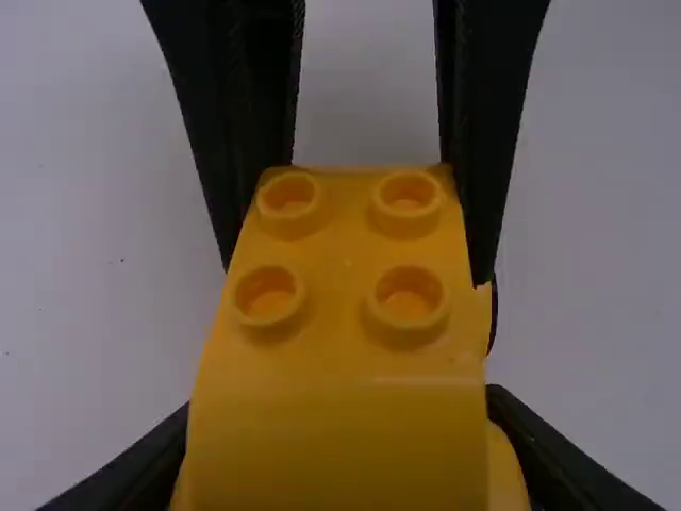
how much sideways and how much vertical for the gripper to target the yellow block at (338,398)
1) left by 0.1 inches and up by 1.4 inches
2) left by 0.1 inches and down by 1.4 inches
1)
